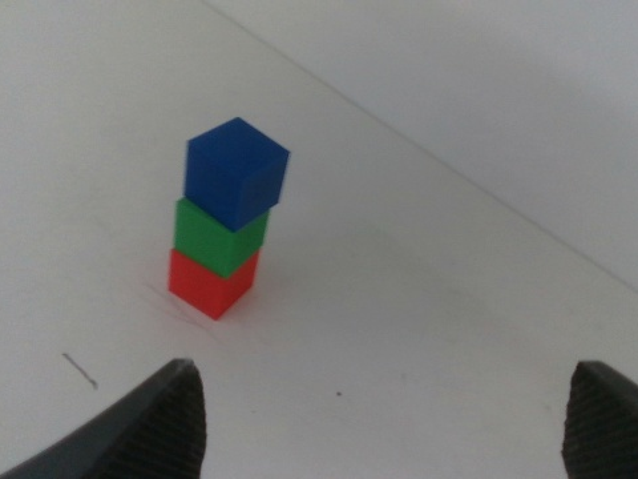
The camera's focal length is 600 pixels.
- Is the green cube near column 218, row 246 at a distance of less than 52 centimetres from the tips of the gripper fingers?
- yep
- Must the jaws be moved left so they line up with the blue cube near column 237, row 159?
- yep
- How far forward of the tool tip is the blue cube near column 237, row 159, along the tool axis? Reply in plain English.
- Still 29.5 centimetres.
